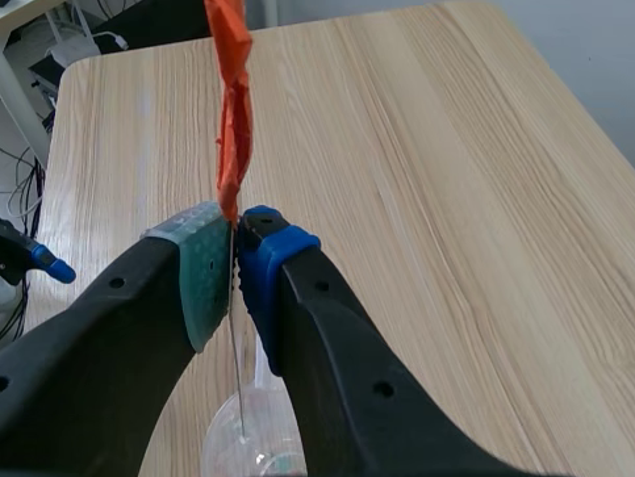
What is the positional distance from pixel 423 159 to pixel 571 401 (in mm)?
267

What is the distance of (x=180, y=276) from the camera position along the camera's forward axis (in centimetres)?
9.8

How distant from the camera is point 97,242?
494mm

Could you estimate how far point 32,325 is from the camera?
1.442 feet

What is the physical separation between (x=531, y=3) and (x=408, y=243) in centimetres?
79.7

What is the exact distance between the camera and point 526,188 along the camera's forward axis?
0.53m

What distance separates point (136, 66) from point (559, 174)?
526mm

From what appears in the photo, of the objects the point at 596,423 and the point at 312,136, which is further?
the point at 312,136

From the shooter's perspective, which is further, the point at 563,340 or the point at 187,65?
the point at 187,65

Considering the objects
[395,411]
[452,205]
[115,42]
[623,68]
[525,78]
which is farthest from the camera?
[115,42]

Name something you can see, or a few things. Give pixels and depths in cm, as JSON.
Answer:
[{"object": "plate", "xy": [237, 459], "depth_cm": 36.1}]

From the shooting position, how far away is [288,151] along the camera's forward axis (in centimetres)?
56.3

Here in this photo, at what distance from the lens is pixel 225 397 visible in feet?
1.33

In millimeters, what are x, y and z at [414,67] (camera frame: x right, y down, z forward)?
(121, -215, 643)

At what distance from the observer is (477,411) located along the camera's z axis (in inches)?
15.70

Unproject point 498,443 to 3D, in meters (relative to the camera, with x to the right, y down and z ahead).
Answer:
(0.130, 0.148, 0.385)

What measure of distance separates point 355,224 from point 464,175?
0.13m

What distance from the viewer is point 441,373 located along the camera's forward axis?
0.42m
